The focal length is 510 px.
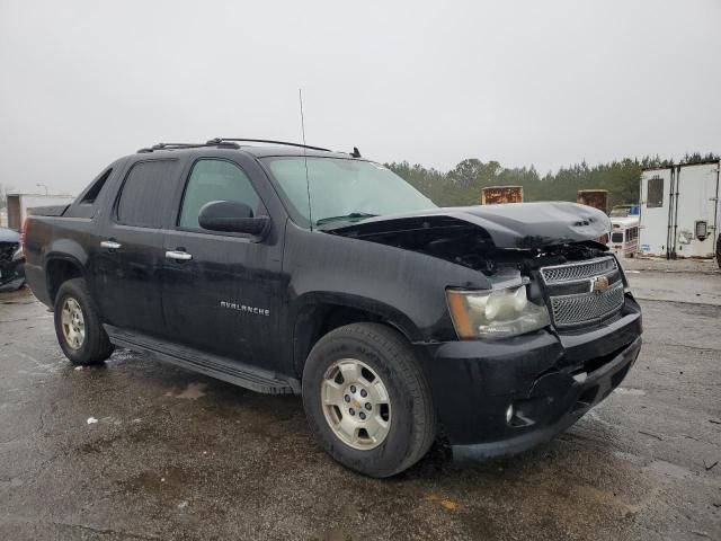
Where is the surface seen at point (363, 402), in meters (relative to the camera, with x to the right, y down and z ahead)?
(0.01, 0.67, 2.60)

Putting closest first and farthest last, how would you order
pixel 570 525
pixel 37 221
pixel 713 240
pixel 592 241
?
pixel 570 525 < pixel 592 241 < pixel 37 221 < pixel 713 240

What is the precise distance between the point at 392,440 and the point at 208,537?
902 millimetres

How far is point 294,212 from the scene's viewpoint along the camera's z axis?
297 centimetres

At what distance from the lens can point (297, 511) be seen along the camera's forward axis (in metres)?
2.36

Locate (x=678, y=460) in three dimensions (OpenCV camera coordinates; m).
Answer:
(1.72, 1.02, 2.77)

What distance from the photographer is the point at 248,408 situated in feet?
11.8

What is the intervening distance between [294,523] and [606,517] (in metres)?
1.38

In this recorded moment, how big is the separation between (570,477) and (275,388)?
1643 millimetres

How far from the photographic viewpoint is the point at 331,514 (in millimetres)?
2324

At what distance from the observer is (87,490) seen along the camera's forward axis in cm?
255

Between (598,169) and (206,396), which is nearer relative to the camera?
(206,396)

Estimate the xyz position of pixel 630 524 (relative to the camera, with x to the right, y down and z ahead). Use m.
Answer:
(1.17, 1.10, 2.22)

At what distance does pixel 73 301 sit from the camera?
4.50 meters

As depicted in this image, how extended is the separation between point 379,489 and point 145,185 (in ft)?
9.29

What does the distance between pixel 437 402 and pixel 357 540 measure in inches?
26.4

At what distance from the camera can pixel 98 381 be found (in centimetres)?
421

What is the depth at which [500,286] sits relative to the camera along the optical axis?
2312 millimetres

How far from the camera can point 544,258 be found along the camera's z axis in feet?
8.43

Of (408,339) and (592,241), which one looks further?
(592,241)

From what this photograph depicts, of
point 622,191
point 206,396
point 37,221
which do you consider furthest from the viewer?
point 622,191

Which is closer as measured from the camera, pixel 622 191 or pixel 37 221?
pixel 37 221

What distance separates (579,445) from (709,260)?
41.1 feet
